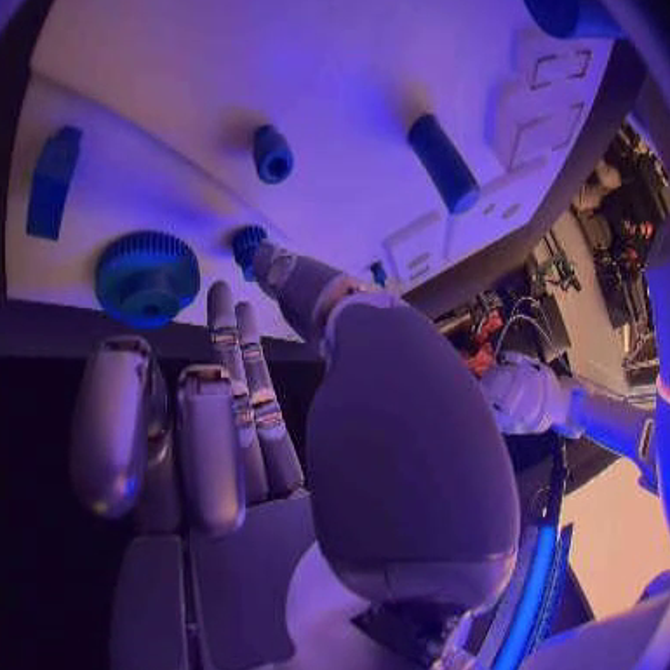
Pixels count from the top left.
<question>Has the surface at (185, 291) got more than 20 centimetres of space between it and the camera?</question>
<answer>No</answer>
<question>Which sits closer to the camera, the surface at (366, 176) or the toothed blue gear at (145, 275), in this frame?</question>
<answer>The toothed blue gear at (145, 275)</answer>
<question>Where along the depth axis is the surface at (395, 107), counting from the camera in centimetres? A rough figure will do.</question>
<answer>Around 8 centimetres</answer>
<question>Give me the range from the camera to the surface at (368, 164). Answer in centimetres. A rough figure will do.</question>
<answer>Around 11 centimetres</answer>
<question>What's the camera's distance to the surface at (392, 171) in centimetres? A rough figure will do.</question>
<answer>Around 12 centimetres</answer>
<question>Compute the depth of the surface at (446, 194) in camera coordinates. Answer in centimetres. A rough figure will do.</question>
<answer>Around 9 centimetres</answer>
